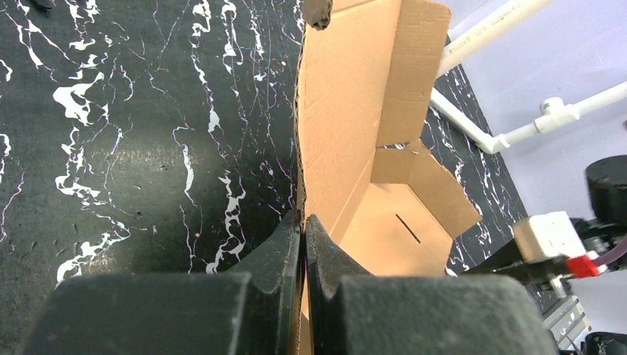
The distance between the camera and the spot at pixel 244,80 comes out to 39.4 cm.
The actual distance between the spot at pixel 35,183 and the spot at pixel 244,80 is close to 23.7 cm.
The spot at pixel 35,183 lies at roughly 23.9 cm from the camera.
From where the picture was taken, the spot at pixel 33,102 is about 25.8 cm away.
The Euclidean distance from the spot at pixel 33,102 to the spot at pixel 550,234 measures 47.3 cm.
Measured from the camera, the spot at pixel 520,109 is 76.8 cm away.
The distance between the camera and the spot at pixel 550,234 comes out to 30.3 cm.
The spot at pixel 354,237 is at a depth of 39.8 cm.
